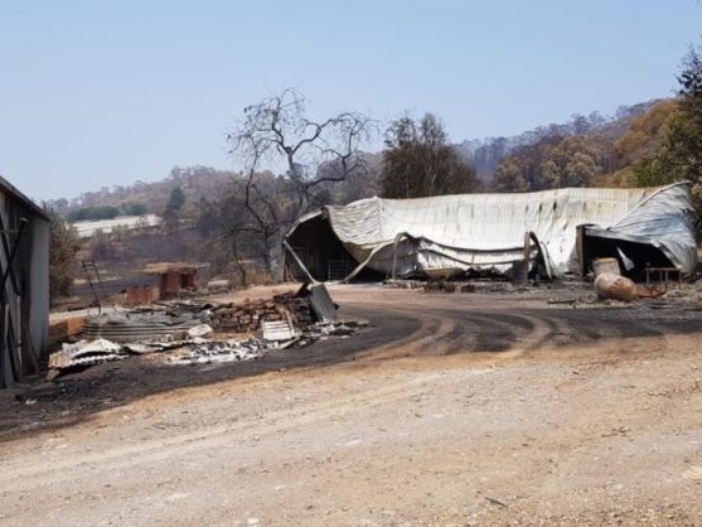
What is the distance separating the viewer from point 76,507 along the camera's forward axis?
561 centimetres

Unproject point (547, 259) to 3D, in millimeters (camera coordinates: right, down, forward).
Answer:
(7920, -177, 32053)

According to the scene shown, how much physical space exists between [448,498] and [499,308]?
629 inches

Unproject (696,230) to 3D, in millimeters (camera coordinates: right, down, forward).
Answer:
(14416, -1394, 33276)

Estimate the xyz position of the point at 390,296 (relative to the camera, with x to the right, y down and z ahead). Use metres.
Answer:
(1.35, 1.16, 27.45)

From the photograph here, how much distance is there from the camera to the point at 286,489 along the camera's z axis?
5.77 m

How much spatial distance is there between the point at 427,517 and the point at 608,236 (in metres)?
26.3

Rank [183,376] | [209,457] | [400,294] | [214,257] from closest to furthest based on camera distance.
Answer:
[209,457], [183,376], [400,294], [214,257]

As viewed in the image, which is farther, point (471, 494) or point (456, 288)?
point (456, 288)

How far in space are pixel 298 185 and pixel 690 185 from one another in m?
22.7

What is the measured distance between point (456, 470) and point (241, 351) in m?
8.40

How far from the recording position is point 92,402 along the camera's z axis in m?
10.1

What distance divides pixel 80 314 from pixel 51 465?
71.3 ft

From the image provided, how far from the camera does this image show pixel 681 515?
488cm

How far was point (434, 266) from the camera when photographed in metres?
34.7

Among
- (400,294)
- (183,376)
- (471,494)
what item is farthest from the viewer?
(400,294)

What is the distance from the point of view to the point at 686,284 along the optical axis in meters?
25.2

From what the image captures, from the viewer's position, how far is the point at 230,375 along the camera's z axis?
1172cm

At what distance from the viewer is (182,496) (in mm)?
5734

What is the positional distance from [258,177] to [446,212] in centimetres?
1503

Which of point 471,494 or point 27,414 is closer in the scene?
point 471,494

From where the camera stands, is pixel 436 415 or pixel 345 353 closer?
pixel 436 415

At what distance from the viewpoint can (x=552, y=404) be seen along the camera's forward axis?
817 centimetres
